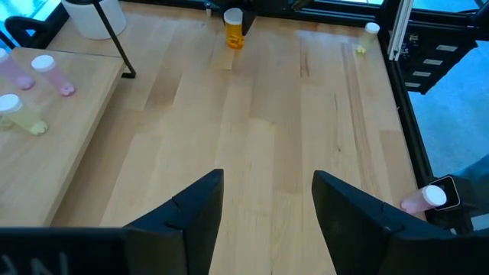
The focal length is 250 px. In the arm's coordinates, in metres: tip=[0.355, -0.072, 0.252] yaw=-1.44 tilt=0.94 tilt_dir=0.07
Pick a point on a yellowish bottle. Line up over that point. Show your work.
Yellowish bottle: pixel (17, 113)
Going straight down, the gripper lands at: (239, 263)
Offset right in the picture: about -0.288 m
Offset up in the picture: about 0.155 m
Picture right, in the arm's axes = (cos(yaw), sin(yaw)) = (cos(-1.44), sin(-1.44)) = (0.130, -0.991)
Picture up, in the arm's axes = (-sin(yaw), cos(yaw)) = (0.991, 0.130)
Move = offset right * picture right + offset up * picture up = -0.288 * (0.130, -0.991) + 0.155 * (0.991, 0.130) = (0.116, 0.306) m
Goal = tip + move = (0.355, -0.072) + (0.116, 0.306) = (0.471, 0.234) m
Distance to move = sqrt(0.116^2 + 0.306^2) = 0.327 m
Lined up before the move (within 0.02 m)? 0.327 >= 0.02, so no
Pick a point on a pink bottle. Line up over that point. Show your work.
Pink bottle: pixel (43, 63)
Going straight down, the gripper lands at: (239, 263)
Offset right in the picture: about -0.280 m
Offset up in the picture: about 0.228 m
Picture right, in the arm's axes = (cos(yaw), sin(yaw)) = (cos(-1.44), sin(-1.44)) = (0.130, -0.991)
Picture up, in the arm's axes = (-sin(yaw), cos(yaw)) = (0.991, 0.130)
Move = offset right * picture right + offset up * picture up = -0.280 * (0.130, -0.991) + 0.228 * (0.991, 0.130) = (0.190, 0.307) m
Goal = tip + move = (0.355, -0.072) + (0.190, 0.307) = (0.545, 0.235) m
Distance to move = sqrt(0.190^2 + 0.307^2) = 0.361 m
Lined up before the move (within 0.02 m)? 0.361 >= 0.02, so no
